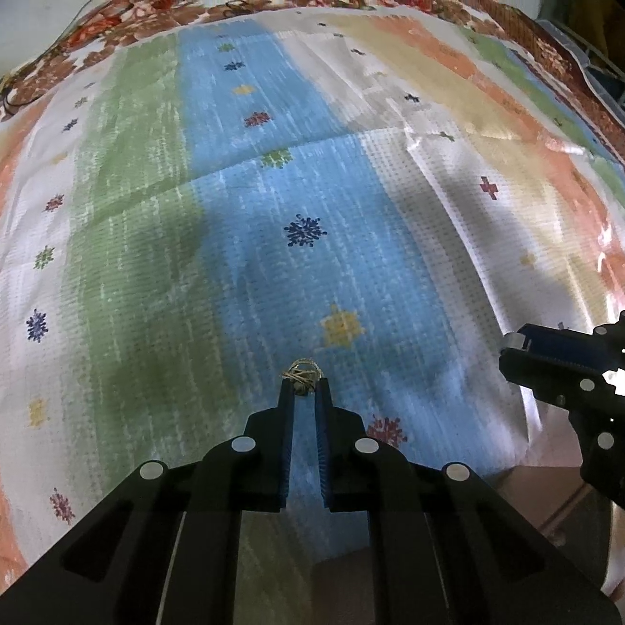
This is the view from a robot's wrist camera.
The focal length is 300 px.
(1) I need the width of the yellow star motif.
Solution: Something like 0.7 in.
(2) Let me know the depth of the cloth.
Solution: 6.5 in.
